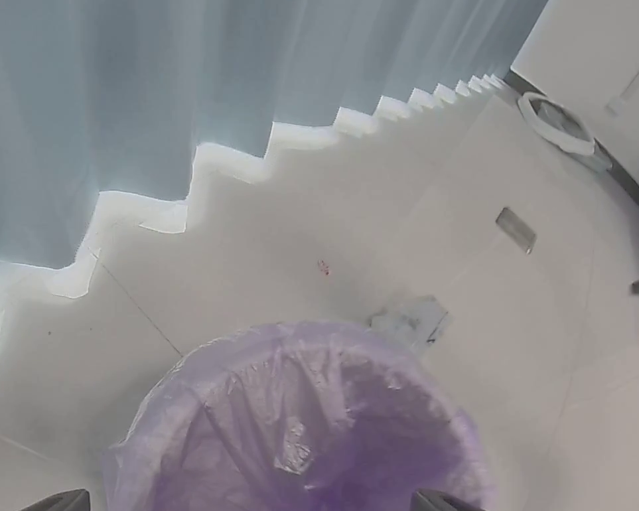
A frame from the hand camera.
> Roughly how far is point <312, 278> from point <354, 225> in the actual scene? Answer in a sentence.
The 3D distance between point <312, 278> and point <354, 225> comes to 6.4 inches.
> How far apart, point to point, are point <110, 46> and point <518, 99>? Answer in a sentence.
In the real scene, point <110, 46> and point <518, 99> are separated by 78.9 inches, point to point.
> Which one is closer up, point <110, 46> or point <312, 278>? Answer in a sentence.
Between point <110, 46> and point <312, 278>, the one more in the foreground is point <110, 46>.
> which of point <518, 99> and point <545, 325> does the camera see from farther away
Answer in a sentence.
Between point <518, 99> and point <545, 325>, the object deeper in the scene is point <518, 99>.
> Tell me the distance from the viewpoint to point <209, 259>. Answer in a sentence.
Measured from the camera, point <209, 259> is 20.7 inches away.
